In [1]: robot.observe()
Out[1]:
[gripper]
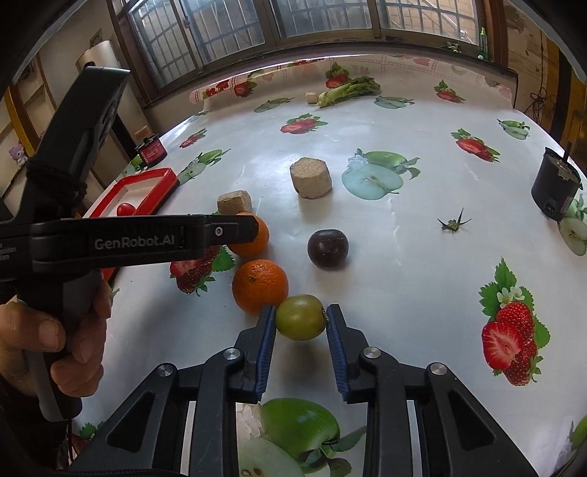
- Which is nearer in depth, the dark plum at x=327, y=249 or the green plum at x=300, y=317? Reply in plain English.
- In the depth comparison of the dark plum at x=327, y=249 and the green plum at x=300, y=317, the closer one is the green plum.
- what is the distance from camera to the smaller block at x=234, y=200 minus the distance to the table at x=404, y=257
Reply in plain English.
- With the table at x=404, y=257 set to zero depth, the smaller block at x=234, y=200 sits at 4.4 cm.
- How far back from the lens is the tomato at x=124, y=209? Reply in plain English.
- The distance between the lens and the tomato at x=124, y=209 is 24.2 cm.
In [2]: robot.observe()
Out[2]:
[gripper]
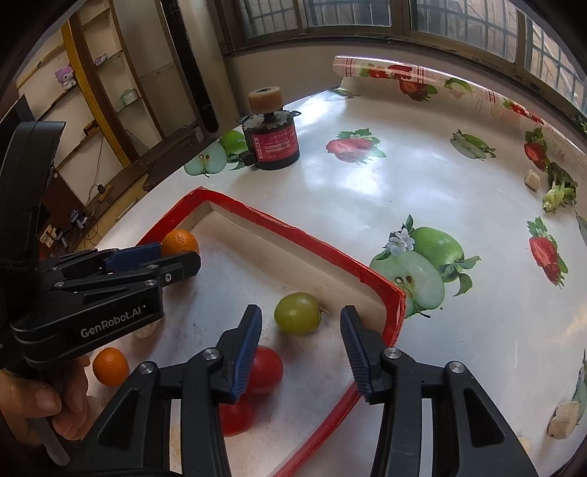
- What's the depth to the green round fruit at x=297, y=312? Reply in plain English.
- From the lens, the green round fruit at x=297, y=312 is about 12.6 cm away.
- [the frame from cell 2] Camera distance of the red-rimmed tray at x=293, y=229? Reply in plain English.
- Along the camera's viewing axis, the red-rimmed tray at x=293, y=229 is 14.8 cm out.
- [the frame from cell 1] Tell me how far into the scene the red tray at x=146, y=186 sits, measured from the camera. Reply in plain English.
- The red tray at x=146, y=186 is at a depth of 32.4 cm.
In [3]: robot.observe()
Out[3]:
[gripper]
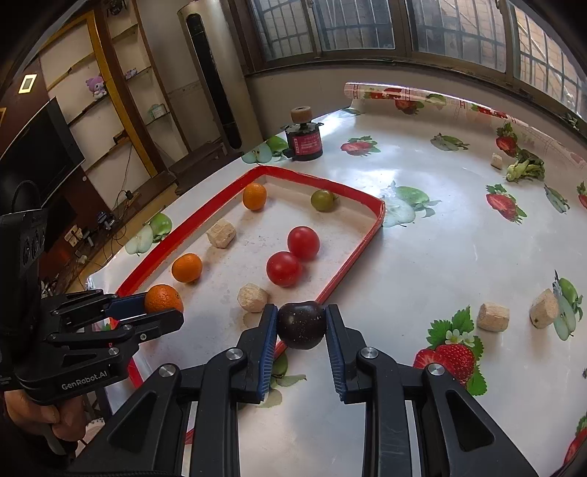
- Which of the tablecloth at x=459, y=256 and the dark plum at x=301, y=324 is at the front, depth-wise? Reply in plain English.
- Comparing the tablecloth at x=459, y=256 with the dark plum at x=301, y=324, the nearer to the camera is the dark plum.
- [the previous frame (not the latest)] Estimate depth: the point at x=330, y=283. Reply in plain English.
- The point at x=330, y=283 has a depth from the camera of 15.4 cm.
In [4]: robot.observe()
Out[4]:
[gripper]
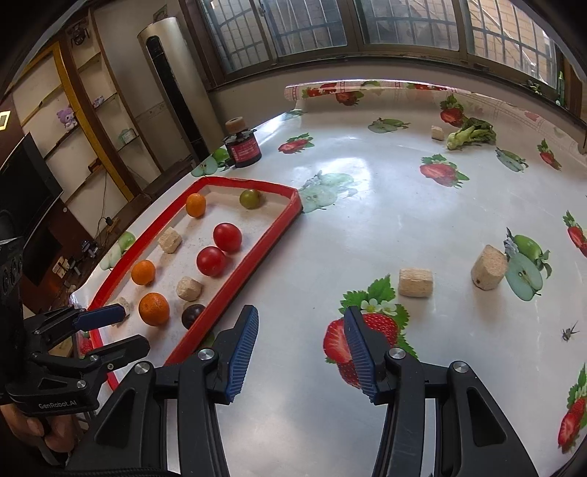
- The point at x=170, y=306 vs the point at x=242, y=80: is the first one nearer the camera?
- yes
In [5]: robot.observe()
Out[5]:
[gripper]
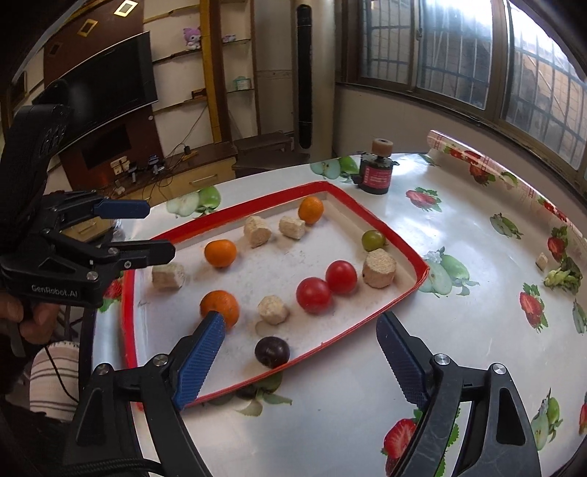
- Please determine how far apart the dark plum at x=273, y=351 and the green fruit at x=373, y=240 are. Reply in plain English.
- From the dark plum at x=273, y=351 to the green fruit at x=373, y=240 it is 16.3 cm.
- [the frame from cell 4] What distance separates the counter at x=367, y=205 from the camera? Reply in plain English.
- From where the picture was taken, the counter at x=367, y=205 is about 24.7 cm away.
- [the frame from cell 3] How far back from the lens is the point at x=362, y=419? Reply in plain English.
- Seen from the camera, the point at x=362, y=419 lies at a depth of 12.5 cm.
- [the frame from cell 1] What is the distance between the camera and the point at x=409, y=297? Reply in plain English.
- Relative to the camera, the point at x=409, y=297 sits at a depth of 13.2 cm.
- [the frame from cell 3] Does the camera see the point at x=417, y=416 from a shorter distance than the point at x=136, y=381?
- yes
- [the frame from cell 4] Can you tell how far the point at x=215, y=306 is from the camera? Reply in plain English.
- Seen from the camera, the point at x=215, y=306 lies at a depth of 18.3 cm.
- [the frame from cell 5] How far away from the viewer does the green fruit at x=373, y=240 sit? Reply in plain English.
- The distance between the lens and the green fruit at x=373, y=240 is 24.7 cm.
